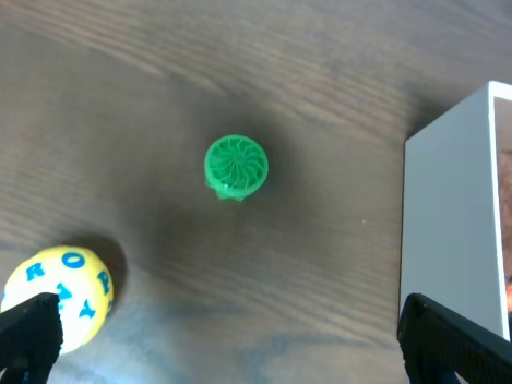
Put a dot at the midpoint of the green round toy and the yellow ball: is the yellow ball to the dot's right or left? left
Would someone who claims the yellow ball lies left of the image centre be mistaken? no
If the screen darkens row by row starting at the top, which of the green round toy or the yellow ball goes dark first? the green round toy
